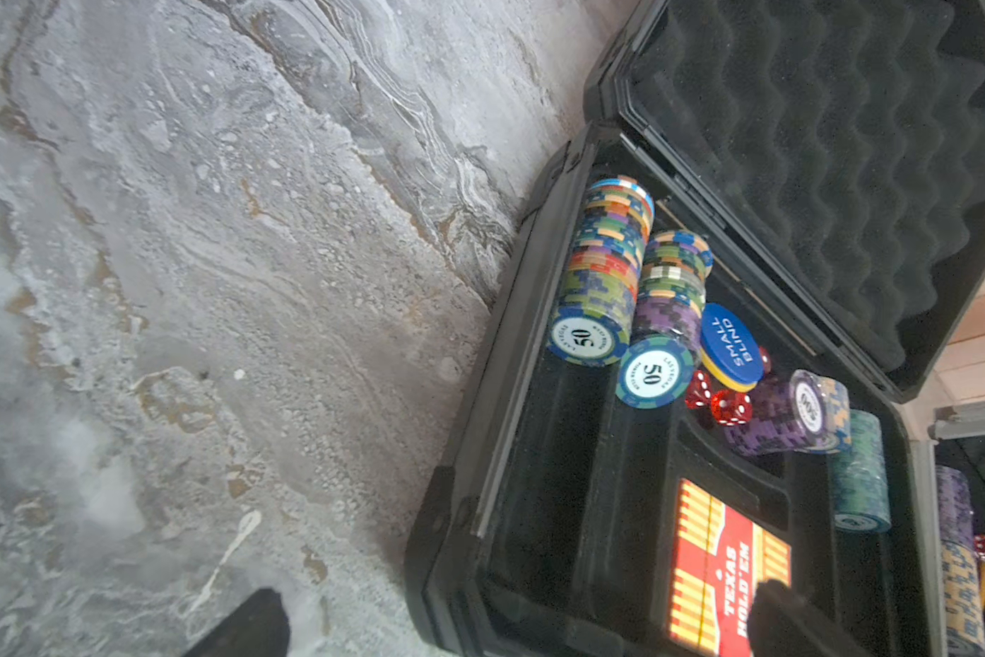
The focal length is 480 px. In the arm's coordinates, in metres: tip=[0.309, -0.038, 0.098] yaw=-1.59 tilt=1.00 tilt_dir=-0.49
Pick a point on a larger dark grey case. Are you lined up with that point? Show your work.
Larger dark grey case: at (515, 416)
Going straight down, the gripper lands at: (373, 581)
Offset right in the picture ≈ 0.023 m
Offset up in the picture ≈ 0.045 m
Picture right, in the arm's axes = (cos(yaw), sin(yaw)) = (cos(-1.59), sin(-1.59)) = (-0.019, -1.000)
Picture up, in the arm's axes = (-sin(yaw), cos(yaw)) = (1.000, -0.019)
Move = offset right · picture right + offset up · picture up = 0.023 · (-0.019, -1.000) + 0.045 · (1.000, -0.019) = (0.045, -0.024) m
Target = tip + move = (0.309, -0.038) + (0.045, -0.024) = (0.354, -0.062) m
Distance to move = √(0.045² + (-0.024)²) = 0.051 m
Lined up (within 0.02 m)? 0.051 ≥ 0.02, so no
